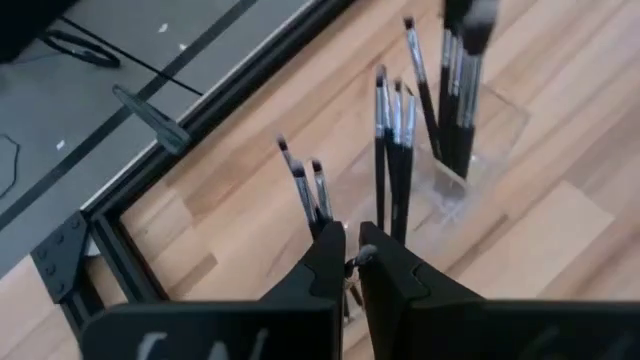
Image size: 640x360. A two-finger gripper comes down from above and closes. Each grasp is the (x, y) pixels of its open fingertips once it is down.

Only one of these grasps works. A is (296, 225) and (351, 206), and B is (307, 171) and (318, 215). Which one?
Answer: A

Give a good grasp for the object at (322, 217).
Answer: [[291, 201], [334, 182]]

